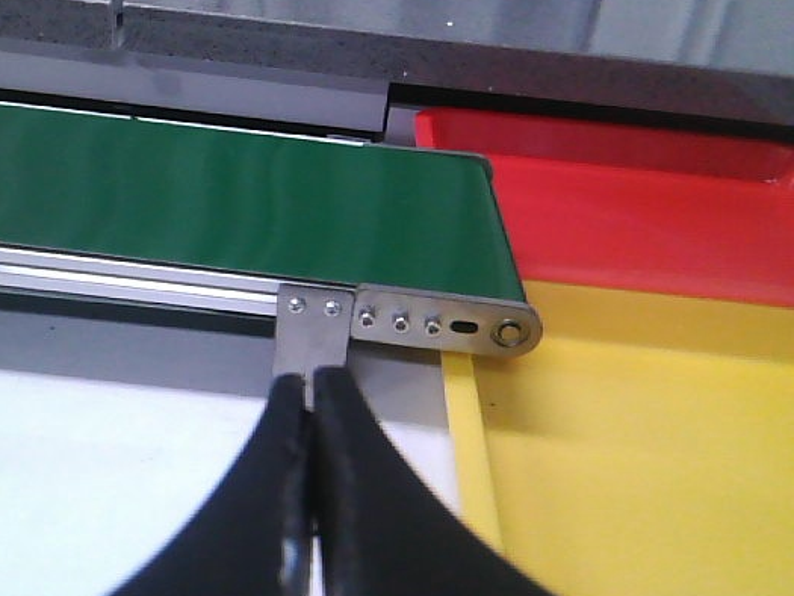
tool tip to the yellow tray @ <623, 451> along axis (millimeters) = 186
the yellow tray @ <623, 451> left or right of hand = right
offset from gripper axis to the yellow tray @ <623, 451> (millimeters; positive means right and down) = (140, 144)
